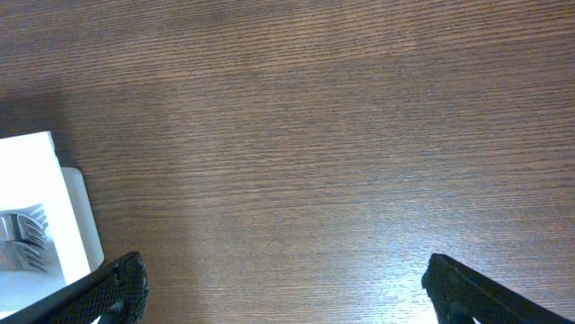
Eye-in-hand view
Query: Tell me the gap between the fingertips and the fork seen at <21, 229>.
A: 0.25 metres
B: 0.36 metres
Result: A
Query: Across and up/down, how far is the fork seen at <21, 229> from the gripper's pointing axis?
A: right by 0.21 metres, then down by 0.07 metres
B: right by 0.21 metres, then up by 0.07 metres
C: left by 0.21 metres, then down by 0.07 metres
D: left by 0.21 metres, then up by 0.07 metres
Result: C
